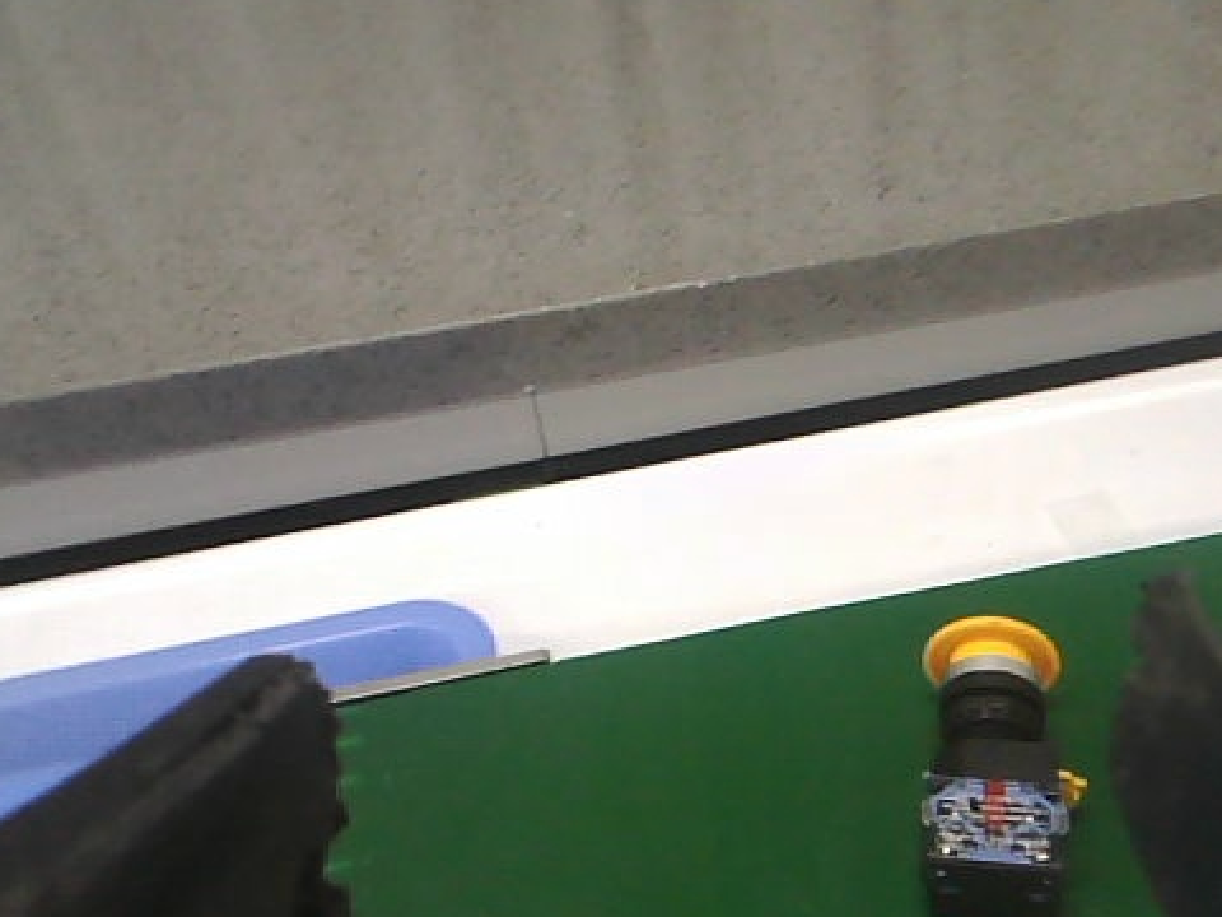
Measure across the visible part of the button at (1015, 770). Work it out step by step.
Actual size: about 3.6 cm
Endpoints: (931, 769), (1071, 771)
Size in pixels = sqrt((1071 - 931)^2 + (771 - 769)^2) = 140 px
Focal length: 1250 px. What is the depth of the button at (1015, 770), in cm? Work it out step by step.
Depth = focal length * actual size / size in pixels = 1250 * 3.6 / 140 = 32.1 cm
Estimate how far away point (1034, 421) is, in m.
0.592
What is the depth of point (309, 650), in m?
0.468
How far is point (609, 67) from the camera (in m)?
0.736
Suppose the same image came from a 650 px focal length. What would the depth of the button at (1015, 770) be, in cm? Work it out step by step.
Depth = focal length * actual size / size in pixels = 650 * 3.6 / 140 = 16.7 cm
